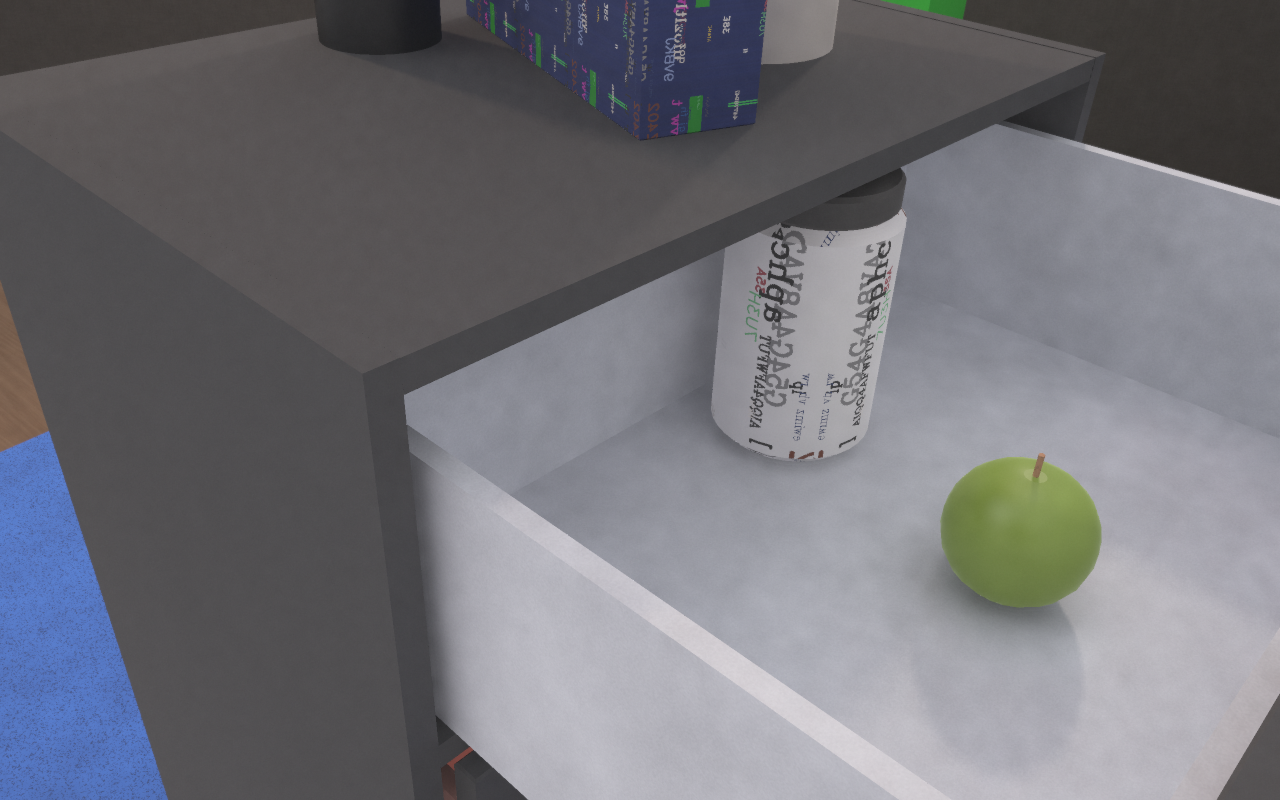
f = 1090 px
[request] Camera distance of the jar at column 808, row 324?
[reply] 472 millimeters.
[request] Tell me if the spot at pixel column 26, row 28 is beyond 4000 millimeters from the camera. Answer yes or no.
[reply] No.
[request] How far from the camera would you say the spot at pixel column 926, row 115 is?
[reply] 473 millimeters.
